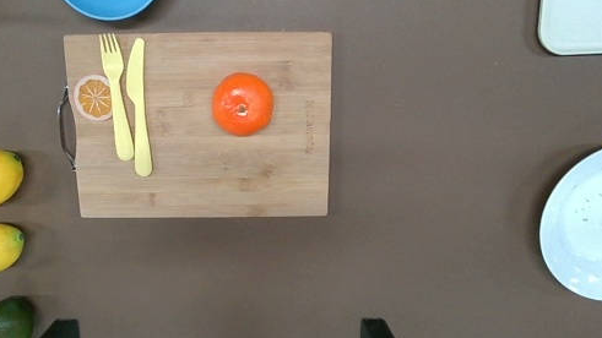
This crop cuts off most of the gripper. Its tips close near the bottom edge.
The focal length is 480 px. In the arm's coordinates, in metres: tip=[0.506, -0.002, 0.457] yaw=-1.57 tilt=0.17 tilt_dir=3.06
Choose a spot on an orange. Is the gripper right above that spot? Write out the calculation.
Orange: at (243, 101)
Spot straight below the gripper: (247, 115)
Offset right in the picture ≈ -0.004 m
Offset up in the picture ≈ 0.017 m
Picture right, in the arm's axes = (cos(yaw), sin(yaw)) = (cos(-1.57), sin(-1.57)) = (0.001, -1.000)
Picture up, in the arm's axes = (-sin(yaw), cos(yaw)) = (1.000, 0.001)
Move = offset right * picture right + offset up * picture up = -0.004 * (0.001, -1.000) + 0.017 * (1.000, 0.001) = (0.017, 0.004) m
Goal = tip + move = (0.506, -0.002) + (0.017, 0.004) = (0.523, 0.002) m
Distance to move = sqrt(0.017^2 + 0.004^2) = 0.017 m
Lined up (within 0.02 m)? 0.017 < 0.02, so yes
